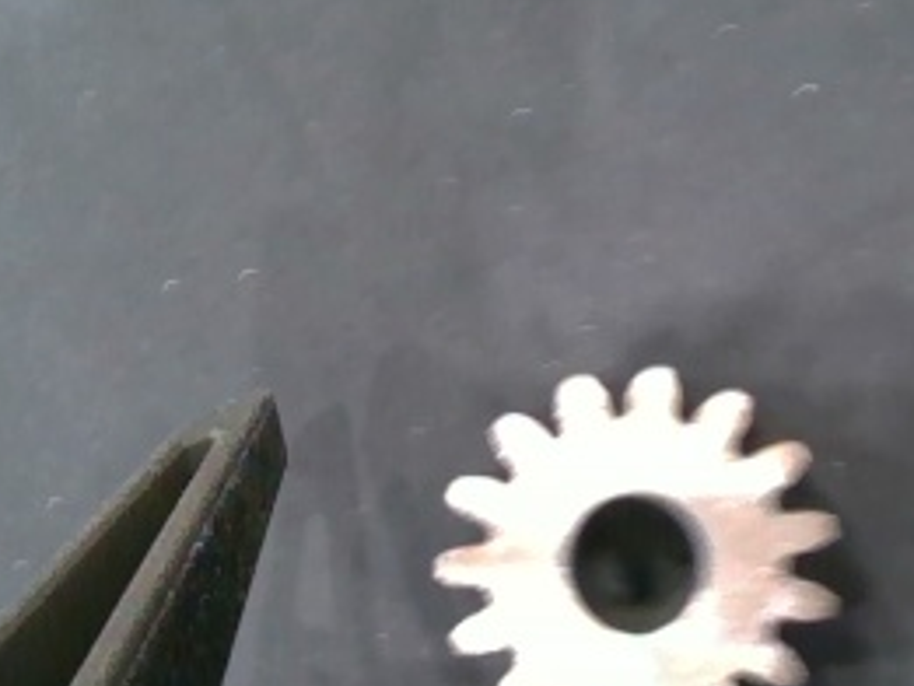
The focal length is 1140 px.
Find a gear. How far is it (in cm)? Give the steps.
Pixel: (691, 600)
Opposite edges: (439, 563), (789, 563)
Apparent size = 789 - 439 = 350 px
True size ≈ 3.8 cm
Distance = focal length · true size / apparent size = 1140 · 3.8 / 350 = 12.4 cm
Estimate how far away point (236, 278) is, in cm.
14.7
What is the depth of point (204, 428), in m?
0.12
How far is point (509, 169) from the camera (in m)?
0.14
